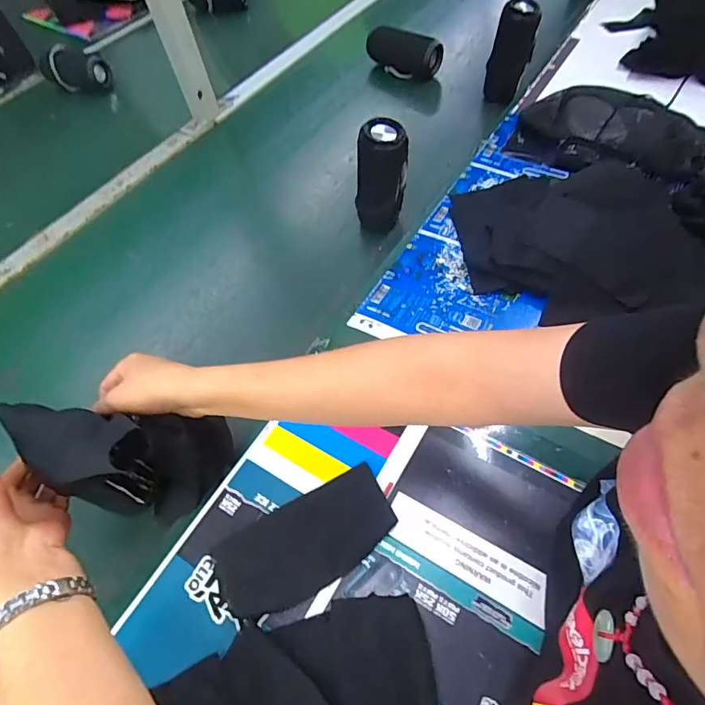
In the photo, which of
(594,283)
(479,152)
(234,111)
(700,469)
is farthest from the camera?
(234,111)

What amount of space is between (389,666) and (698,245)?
0.593 metres

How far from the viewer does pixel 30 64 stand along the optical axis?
40.15 inches

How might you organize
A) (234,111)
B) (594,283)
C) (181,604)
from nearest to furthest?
(181,604)
(594,283)
(234,111)

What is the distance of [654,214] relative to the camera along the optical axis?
1.846 ft

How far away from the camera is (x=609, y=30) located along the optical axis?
34.66 inches

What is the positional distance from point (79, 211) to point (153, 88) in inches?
20.97

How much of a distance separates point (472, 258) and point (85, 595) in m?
0.525

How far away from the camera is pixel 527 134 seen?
732mm

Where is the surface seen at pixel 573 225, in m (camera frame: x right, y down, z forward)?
(0.267, -0.154, 0.547)

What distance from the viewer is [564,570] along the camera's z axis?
1.301 ft

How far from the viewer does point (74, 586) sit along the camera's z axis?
307 millimetres

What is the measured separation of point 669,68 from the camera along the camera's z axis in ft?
2.502

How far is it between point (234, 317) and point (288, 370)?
0.911 feet

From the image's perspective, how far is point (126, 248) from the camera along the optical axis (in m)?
0.689

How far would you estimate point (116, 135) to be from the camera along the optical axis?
102.9 centimetres

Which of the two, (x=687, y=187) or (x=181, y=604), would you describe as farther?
(x=687, y=187)

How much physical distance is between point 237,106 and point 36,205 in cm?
57.8

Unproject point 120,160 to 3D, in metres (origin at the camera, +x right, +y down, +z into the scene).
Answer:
(-0.549, -0.452, 1.073)

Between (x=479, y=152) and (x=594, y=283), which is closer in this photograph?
(x=594, y=283)

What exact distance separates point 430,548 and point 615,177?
52.3 centimetres

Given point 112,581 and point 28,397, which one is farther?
point 28,397

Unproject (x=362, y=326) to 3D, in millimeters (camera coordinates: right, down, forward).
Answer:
(13, -33, 567)
